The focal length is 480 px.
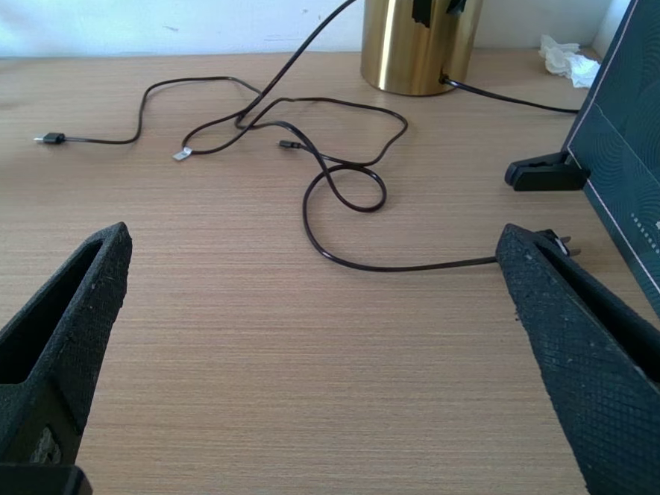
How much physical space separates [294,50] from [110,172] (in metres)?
0.292

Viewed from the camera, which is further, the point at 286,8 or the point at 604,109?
the point at 286,8

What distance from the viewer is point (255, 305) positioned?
1.097 ft

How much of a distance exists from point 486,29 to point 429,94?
0.459 feet

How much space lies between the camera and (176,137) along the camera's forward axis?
47.0 centimetres

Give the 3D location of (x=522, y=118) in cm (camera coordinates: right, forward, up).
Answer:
(19.2, 50.7, 13.0)

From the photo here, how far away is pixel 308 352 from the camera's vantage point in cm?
31.0

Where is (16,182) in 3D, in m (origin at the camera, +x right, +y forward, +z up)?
(-0.291, 0.417, 0.061)

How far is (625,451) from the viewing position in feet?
0.267

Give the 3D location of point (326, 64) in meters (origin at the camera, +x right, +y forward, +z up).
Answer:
(-0.006, 0.581, 0.220)

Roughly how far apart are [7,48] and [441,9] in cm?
52.6

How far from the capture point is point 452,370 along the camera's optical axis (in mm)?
309

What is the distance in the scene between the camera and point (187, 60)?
583 mm

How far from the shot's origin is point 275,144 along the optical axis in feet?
1.530

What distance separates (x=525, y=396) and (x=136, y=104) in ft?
1.515

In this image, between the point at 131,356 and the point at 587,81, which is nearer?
the point at 131,356

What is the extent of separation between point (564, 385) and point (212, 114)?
47.0 cm

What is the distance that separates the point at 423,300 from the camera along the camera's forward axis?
13.59 inches

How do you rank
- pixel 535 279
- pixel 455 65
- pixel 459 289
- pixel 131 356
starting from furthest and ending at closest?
pixel 455 65 > pixel 459 289 > pixel 131 356 > pixel 535 279

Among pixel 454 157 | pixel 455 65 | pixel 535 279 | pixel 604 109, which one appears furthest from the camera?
pixel 455 65

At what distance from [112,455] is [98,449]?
0.033 feet

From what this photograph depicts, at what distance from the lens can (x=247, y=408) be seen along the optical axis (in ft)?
0.921

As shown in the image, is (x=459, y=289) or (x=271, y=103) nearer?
(x=459, y=289)
